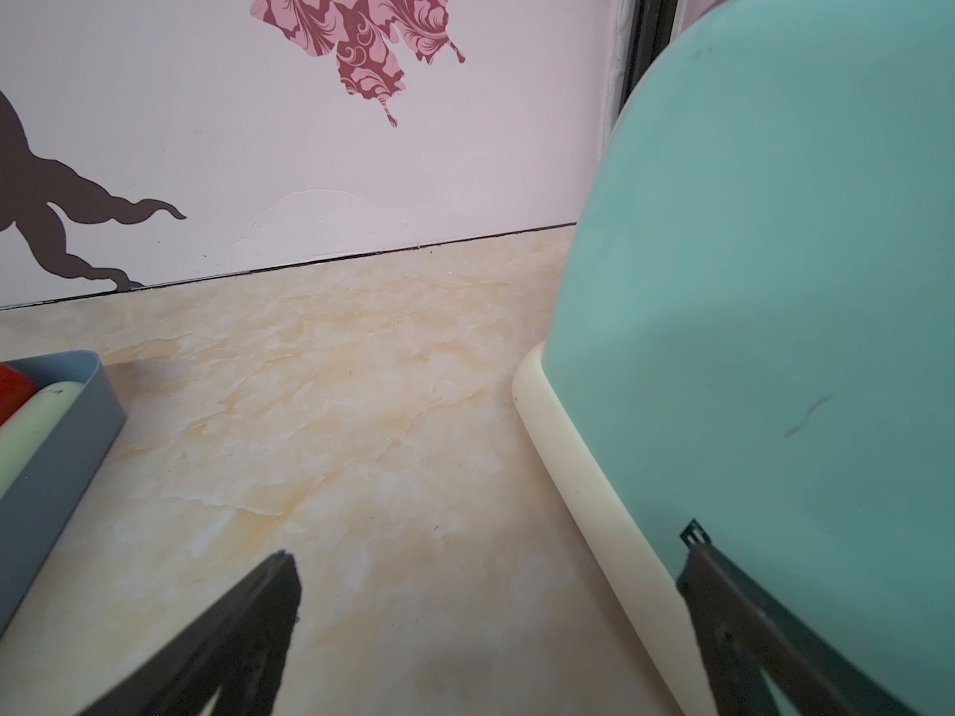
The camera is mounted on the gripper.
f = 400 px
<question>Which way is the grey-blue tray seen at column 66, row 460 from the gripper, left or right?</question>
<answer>Left.</answer>
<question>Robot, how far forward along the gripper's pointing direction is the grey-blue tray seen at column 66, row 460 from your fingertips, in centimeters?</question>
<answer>10 cm.</answer>
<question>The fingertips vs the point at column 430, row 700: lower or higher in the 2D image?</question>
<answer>Higher.</answer>
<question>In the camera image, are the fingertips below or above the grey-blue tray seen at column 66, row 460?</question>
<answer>Below.</answer>
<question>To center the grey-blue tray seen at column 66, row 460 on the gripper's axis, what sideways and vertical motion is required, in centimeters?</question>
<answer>23 cm left, then 6 cm down.</answer>
